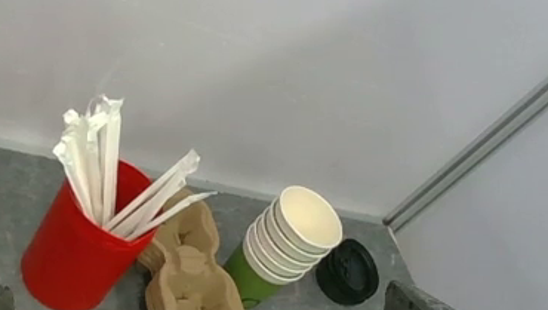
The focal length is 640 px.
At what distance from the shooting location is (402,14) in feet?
2.821

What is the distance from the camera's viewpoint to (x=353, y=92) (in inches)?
37.07

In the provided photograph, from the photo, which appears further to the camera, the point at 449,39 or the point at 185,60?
the point at 449,39

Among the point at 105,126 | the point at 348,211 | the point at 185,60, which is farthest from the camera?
the point at 348,211

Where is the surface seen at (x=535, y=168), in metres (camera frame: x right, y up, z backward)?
(0.398, -0.023, -1.034)

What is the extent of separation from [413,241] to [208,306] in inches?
21.41

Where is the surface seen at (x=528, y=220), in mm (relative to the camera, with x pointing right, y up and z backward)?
(385, -102, -1022)

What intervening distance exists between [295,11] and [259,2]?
4.8cm

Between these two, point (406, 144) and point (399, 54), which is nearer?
point (399, 54)

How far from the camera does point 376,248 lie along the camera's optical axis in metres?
1.124

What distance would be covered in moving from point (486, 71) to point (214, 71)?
41.4cm

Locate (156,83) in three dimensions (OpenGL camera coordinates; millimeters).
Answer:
(-154, 91, -826)

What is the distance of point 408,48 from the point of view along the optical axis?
908 mm

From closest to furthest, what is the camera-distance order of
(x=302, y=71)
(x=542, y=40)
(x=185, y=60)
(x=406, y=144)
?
(x=185, y=60), (x=302, y=71), (x=542, y=40), (x=406, y=144)

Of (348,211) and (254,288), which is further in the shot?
(348,211)

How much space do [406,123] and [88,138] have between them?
57.7cm

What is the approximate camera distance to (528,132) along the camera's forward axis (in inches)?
41.64

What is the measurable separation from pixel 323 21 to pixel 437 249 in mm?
504

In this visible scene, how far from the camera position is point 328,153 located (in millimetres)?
1031

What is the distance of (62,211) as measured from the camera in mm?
616

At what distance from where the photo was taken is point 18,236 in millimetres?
713

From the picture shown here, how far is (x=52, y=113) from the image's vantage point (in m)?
0.812

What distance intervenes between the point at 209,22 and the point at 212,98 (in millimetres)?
123
